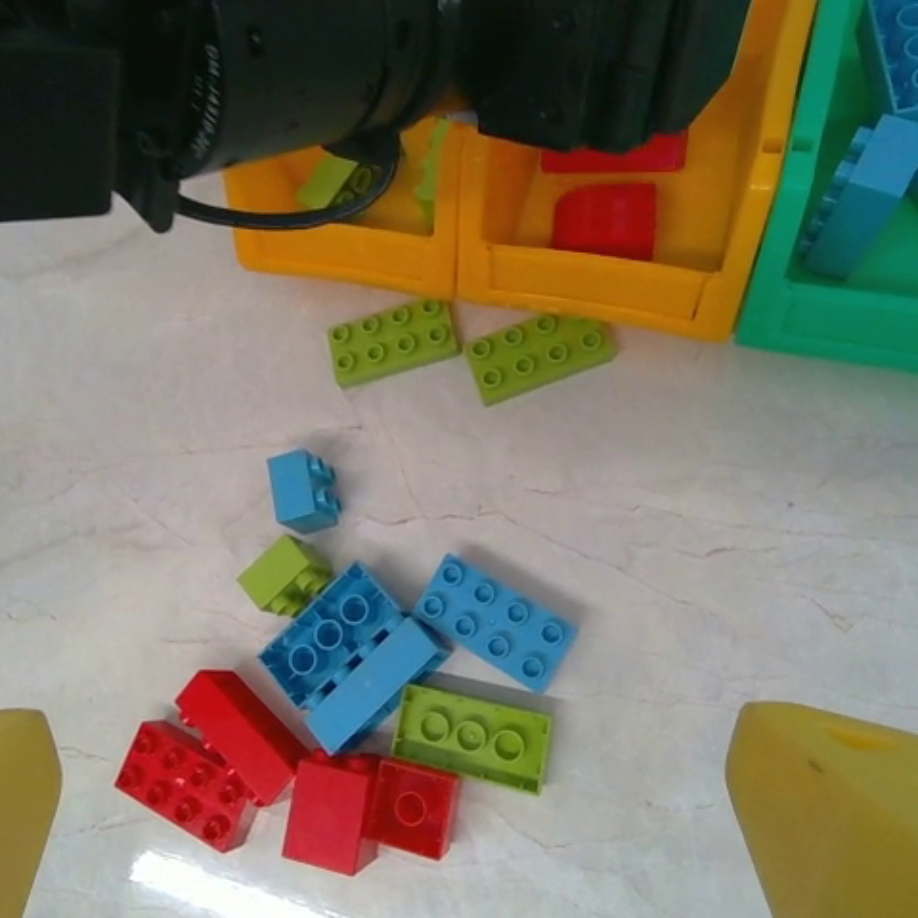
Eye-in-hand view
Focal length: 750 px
**Question:** If the two objects switched spots, which would shift right in the camera's view, the small light blue brick @ (x=306, y=507) or the lime green brick @ (x=448, y=731)?
[A] the small light blue brick [B] the lime green brick
**Answer:** A

**Question:** Which would be the incorrect pick if the instruction was 'take the one on the right in this view', the small light blue brick @ (x=306, y=507) or the lime green brick @ (x=448, y=731)?
[A] the lime green brick [B] the small light blue brick
**Answer:** B

**Question:** If this image were a map with north pointing down, which of the lime green brick @ (x=448, y=731) or the small light blue brick @ (x=306, y=507) would lie further north?
[A] the lime green brick [B] the small light blue brick
**Answer:** A

